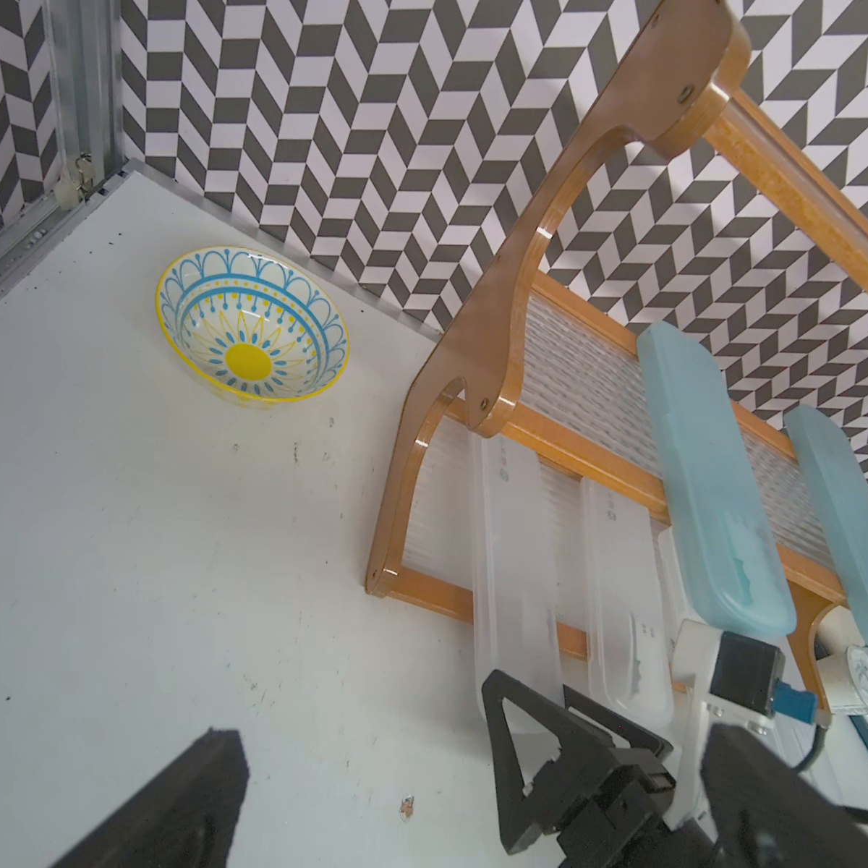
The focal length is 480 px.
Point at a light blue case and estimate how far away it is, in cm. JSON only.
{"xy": [729, 558], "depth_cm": 27.1}
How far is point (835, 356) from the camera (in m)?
0.506
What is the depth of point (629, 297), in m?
0.480
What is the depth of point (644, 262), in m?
0.454
